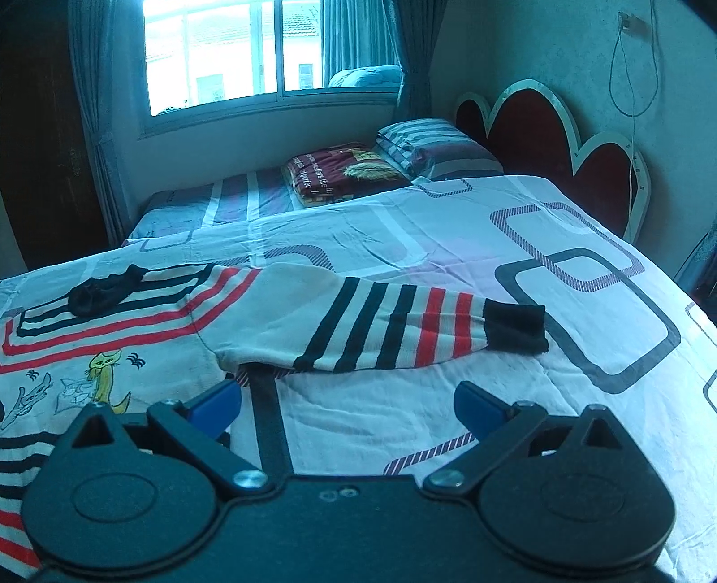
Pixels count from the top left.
Who's farther from the camera here, the red heart-shaped headboard at (538, 131) or the sweater at (148, 323)?
Options: the sweater | the red heart-shaped headboard
the red heart-shaped headboard
What depth does the camera see the striped pillow at (425, 144) at?
Options: 38 cm | 141 cm | 272 cm | 73 cm
141 cm
What is the distance between the camera and the bed sheet at (449, 250)?
Options: 24 cm | 48 cm
48 cm
Would you say the folded maroon blanket at (344, 171) lies more than 310 cm from where the camera is?
Options: No | Yes
No
How far does the camera sit from the point at (569, 188)?
Options: 67 cm | 121 cm | 394 cm | 219 cm
121 cm
how much deeper in the frame is the point at (203, 184) than the point at (494, 333)
Options: 289 cm | 142 cm
142 cm
Between the point at (262, 76) and the point at (291, 432), which is nearer the lens?
Options: the point at (262, 76) | the point at (291, 432)
the point at (291, 432)
How far does the camera sit from the point at (131, 82)?
Options: 14 cm | 126 cm | 61 cm | 30 cm
126 cm
